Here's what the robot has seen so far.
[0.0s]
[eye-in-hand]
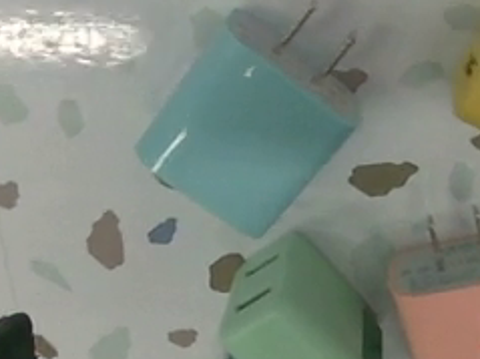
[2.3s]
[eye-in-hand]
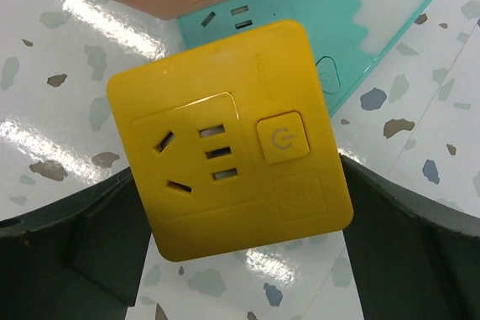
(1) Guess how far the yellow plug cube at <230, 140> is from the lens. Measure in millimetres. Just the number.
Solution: 89
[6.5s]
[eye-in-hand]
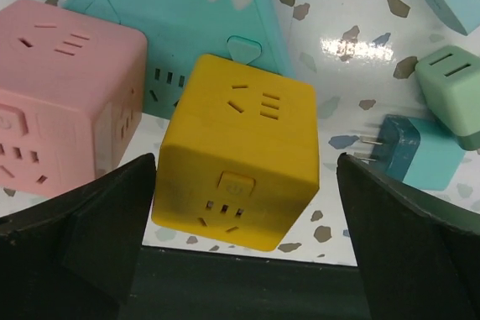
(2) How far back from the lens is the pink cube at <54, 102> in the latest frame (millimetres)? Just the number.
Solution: 109
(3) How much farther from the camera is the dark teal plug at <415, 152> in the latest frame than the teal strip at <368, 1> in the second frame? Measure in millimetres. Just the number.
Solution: 56
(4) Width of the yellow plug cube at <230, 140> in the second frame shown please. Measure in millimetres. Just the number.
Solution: 57
